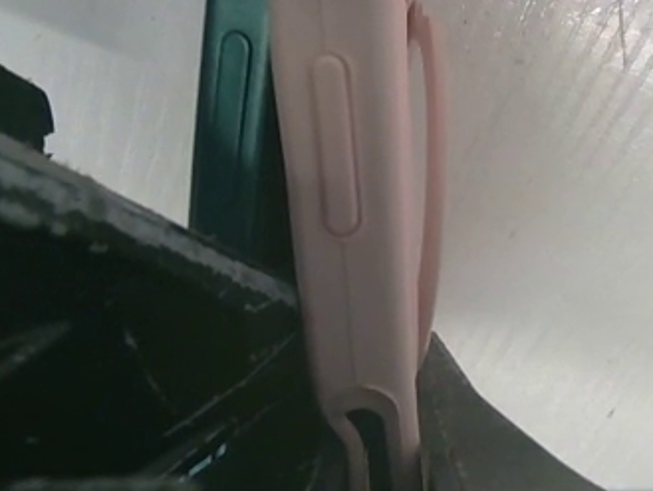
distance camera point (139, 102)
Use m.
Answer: 0.154 metres.
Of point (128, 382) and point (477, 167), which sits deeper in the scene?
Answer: Point (477, 167).
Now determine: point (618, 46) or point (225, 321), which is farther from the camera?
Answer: Point (618, 46).
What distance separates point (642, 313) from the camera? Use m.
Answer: 0.151 metres.
